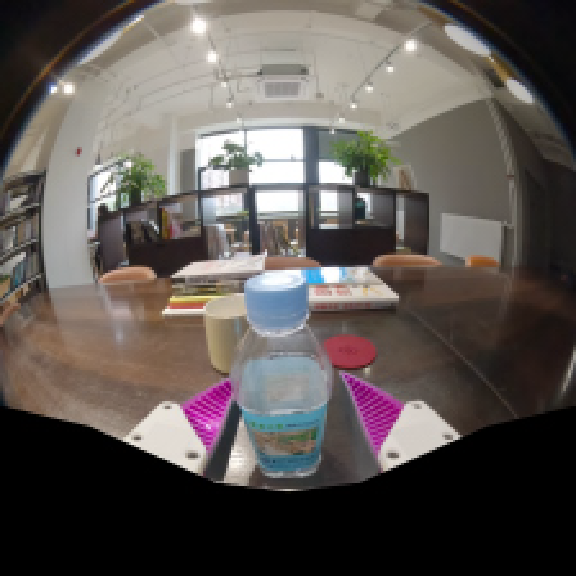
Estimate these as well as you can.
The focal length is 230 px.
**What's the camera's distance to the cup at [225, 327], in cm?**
27 cm

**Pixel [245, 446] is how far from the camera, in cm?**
18 cm

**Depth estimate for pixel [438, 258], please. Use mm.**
3589 mm

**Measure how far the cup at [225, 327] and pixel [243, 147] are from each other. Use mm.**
1734 mm

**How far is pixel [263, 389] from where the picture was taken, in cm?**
11 cm

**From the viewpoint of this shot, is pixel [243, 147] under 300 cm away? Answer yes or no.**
yes

